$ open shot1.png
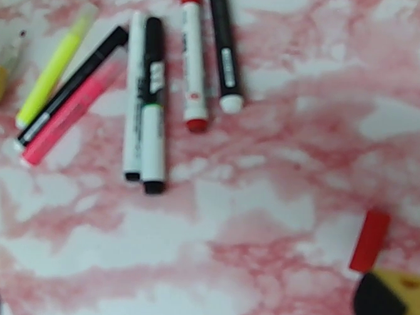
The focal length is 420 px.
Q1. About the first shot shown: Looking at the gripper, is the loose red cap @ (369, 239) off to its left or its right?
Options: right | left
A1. right

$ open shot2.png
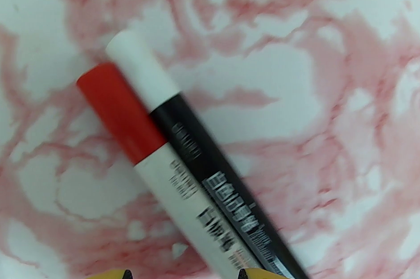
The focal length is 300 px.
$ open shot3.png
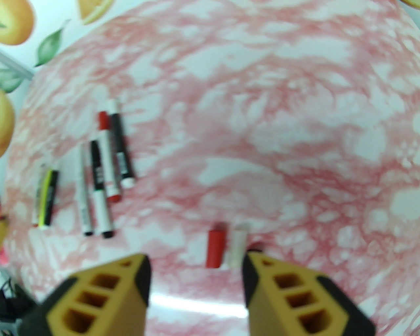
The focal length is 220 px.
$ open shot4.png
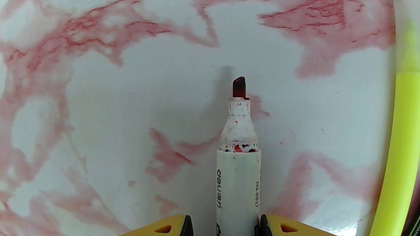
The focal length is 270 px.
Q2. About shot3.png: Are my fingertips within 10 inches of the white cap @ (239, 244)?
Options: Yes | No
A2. Yes

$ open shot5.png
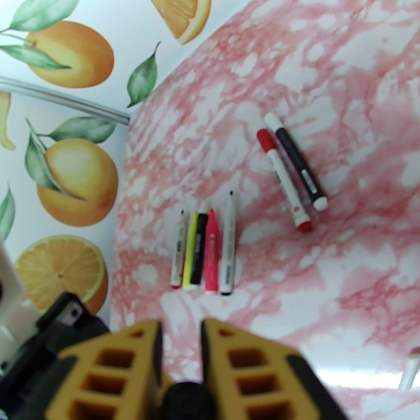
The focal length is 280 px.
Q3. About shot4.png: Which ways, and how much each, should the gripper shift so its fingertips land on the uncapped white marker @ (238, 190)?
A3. 0.4 inches right, then 0.7 inches up, then 0.1 inches back

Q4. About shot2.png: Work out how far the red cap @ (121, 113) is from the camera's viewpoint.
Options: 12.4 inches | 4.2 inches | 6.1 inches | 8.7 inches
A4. 4.2 inches

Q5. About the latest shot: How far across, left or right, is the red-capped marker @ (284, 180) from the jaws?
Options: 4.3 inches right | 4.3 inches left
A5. 4.3 inches right

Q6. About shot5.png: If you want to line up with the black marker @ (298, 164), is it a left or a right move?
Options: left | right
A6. right

